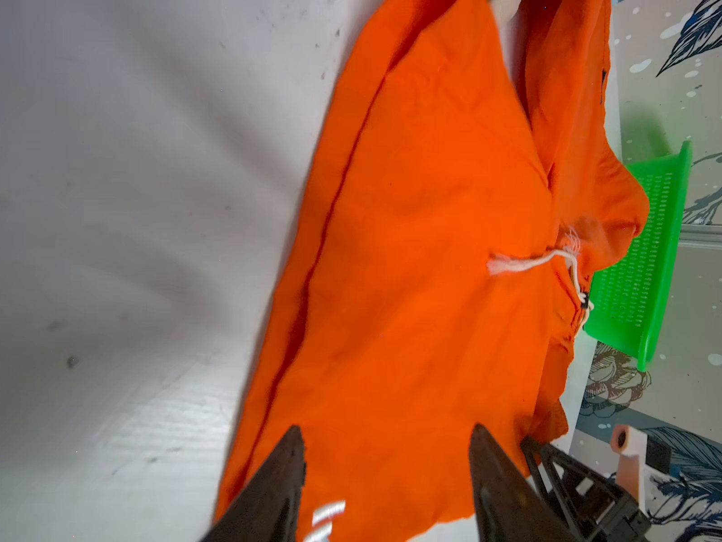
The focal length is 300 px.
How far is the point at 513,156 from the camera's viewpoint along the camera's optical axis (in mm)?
221

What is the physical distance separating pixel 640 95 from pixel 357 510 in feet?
2.41

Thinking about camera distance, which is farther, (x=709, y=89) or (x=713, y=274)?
(x=713, y=274)

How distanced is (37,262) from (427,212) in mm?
154

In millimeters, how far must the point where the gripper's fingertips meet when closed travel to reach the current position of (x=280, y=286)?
72

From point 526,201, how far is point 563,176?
3.42 inches

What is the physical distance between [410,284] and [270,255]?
8.2cm

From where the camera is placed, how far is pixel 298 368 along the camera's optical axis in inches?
5.52

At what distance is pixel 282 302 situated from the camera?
0.14m

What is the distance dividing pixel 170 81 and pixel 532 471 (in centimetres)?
48.8

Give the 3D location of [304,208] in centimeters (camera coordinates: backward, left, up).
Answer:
(-13.6, 2.4, 2.6)

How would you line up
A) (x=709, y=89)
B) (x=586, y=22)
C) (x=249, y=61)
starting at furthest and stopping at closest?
(x=709, y=89)
(x=586, y=22)
(x=249, y=61)

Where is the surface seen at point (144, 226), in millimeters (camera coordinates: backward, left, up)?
(-102, 68, 13)

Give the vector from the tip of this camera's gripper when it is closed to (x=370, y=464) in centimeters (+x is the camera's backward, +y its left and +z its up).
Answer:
(-8.8, 0.1, -5.8)

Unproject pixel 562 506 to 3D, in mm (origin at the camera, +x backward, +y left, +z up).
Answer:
(-307, -211, -230)

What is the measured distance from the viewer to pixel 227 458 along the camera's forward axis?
133 mm

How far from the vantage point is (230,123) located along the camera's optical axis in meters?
0.11

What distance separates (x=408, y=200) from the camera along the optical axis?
0.540 ft

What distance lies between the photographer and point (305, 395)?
0.478 ft

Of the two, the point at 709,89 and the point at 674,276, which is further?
the point at 674,276

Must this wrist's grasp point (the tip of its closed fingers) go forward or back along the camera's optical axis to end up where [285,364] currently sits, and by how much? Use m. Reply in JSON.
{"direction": "forward", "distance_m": 0.046}

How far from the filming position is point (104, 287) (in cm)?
9.9

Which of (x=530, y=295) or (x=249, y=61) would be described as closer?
(x=249, y=61)

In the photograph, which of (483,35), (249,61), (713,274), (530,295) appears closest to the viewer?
(249,61)

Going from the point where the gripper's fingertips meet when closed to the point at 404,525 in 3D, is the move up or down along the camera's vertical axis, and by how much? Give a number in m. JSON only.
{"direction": "down", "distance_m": 0.112}

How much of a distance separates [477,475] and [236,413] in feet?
0.32

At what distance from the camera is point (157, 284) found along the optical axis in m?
0.11
